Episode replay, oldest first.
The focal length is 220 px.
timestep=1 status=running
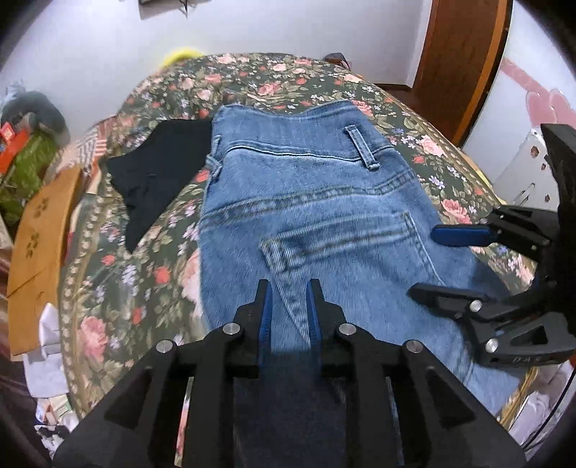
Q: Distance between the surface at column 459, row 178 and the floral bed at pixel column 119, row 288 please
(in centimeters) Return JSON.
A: {"answer_cm": 51.4}
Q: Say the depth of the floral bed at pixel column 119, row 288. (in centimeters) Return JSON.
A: {"answer_cm": 19.3}
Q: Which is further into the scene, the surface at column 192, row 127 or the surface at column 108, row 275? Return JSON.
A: {"answer": "surface at column 192, row 127"}
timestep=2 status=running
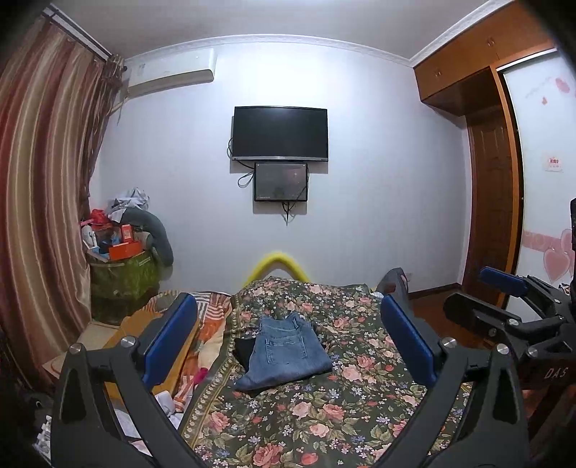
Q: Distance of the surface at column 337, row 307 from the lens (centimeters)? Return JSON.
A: {"answer_cm": 86.7}
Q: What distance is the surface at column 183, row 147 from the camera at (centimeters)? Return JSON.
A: {"answer_cm": 152.0}
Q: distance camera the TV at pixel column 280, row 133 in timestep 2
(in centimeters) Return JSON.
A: {"answer_cm": 152.5}
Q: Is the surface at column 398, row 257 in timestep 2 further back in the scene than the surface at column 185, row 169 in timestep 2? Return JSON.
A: {"answer": true}
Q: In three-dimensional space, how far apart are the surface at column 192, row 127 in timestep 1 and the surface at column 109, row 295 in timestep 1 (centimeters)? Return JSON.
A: {"answer_cm": 33.1}
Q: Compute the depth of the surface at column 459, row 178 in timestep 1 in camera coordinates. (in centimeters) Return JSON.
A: {"answer_cm": 28.3}
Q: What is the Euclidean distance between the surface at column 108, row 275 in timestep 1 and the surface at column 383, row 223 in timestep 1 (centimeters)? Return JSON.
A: {"answer_cm": 30.8}
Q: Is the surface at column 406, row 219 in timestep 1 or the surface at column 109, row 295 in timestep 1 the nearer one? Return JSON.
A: {"answer": "surface at column 406, row 219 in timestep 1"}
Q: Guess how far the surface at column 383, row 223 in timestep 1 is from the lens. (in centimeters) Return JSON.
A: {"answer_cm": 14.5}
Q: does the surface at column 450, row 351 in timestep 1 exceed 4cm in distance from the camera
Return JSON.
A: {"answer": true}
